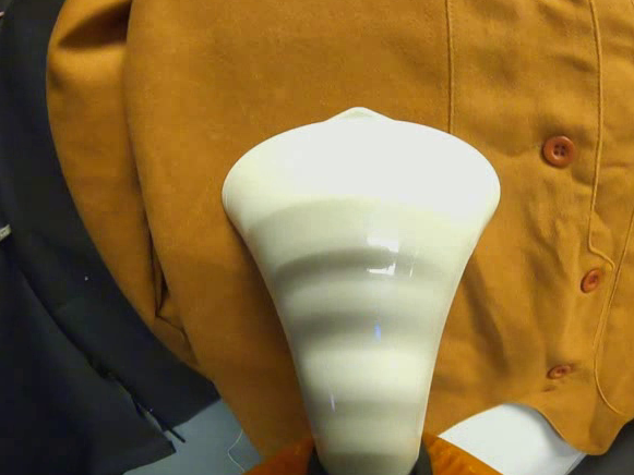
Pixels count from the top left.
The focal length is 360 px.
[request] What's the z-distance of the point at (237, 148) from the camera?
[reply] 5.0 in.
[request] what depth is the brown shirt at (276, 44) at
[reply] 4.3 in.
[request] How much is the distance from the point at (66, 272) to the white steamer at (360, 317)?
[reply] 32.2 in.
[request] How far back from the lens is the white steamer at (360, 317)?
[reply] 4.3 in.
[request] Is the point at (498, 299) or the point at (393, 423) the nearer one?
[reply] The point at (393, 423).
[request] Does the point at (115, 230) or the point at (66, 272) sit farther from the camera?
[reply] The point at (66, 272).
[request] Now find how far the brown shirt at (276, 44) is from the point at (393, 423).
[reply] 6.0 in.
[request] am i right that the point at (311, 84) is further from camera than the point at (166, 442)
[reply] Nope.
